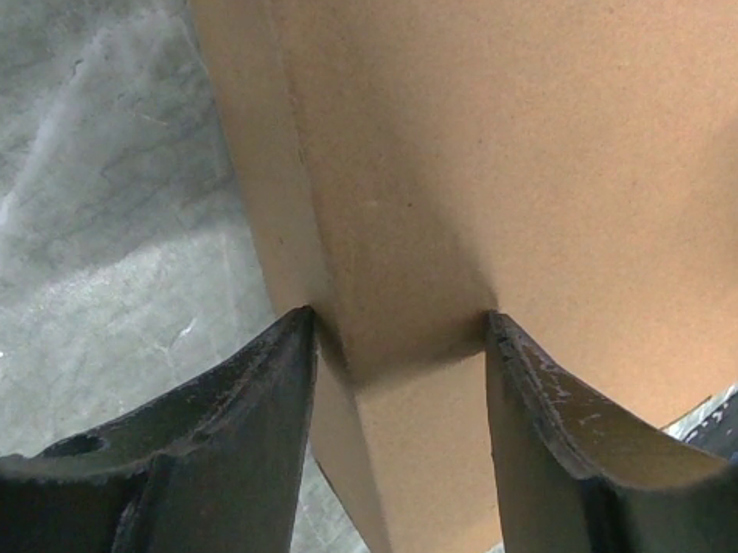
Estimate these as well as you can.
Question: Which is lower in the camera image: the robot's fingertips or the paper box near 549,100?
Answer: The robot's fingertips.

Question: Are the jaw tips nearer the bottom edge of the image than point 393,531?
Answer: No.

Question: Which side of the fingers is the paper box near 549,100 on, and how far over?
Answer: Right: 3.0 cm.

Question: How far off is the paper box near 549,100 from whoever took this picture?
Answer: 13.4 cm.

